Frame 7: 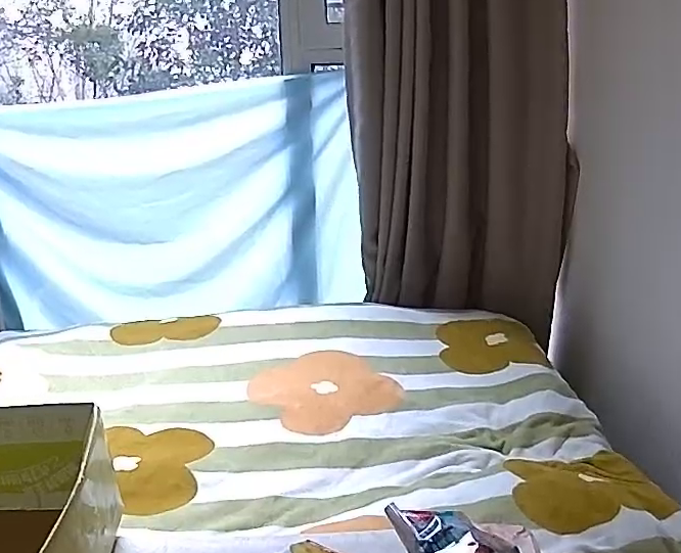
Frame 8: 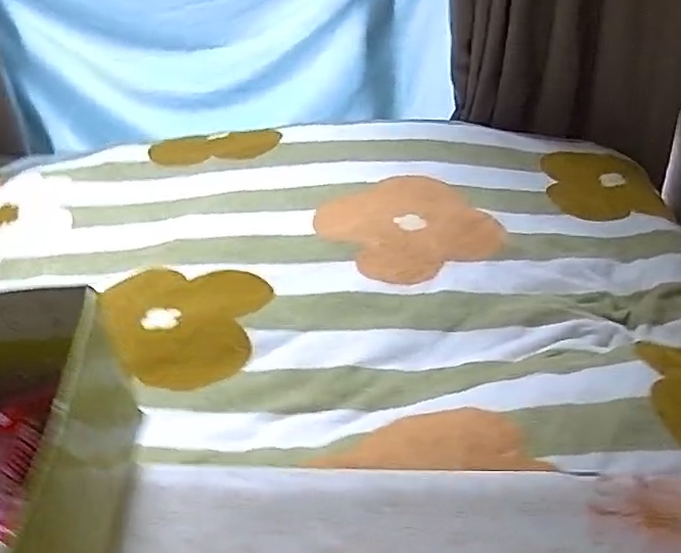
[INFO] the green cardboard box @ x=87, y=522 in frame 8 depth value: 31 cm.
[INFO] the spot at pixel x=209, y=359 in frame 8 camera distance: 77 cm.
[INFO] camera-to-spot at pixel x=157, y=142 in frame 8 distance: 127 cm.
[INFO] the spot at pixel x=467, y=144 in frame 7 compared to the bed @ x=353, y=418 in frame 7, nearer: The bed @ x=353, y=418 in frame 7.
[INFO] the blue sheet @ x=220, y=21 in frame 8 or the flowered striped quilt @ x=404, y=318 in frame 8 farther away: The blue sheet.
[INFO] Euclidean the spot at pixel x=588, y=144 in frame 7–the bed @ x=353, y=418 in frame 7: 90 cm.
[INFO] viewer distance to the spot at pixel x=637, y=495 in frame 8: 38 cm.
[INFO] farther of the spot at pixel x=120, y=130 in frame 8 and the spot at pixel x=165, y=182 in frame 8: The spot at pixel x=120, y=130 in frame 8.
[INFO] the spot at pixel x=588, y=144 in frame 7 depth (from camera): 145 cm.
